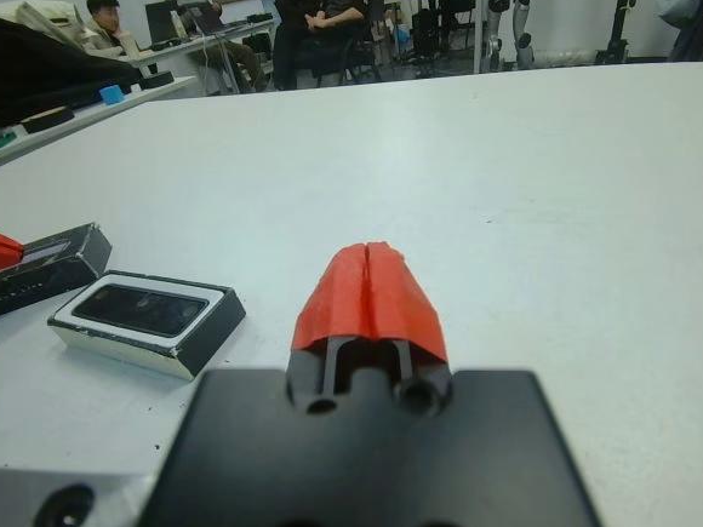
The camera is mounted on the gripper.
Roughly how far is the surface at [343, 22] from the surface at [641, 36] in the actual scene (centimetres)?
213.0

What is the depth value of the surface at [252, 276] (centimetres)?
24.8

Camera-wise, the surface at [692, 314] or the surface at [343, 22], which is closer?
surface at [692, 314]

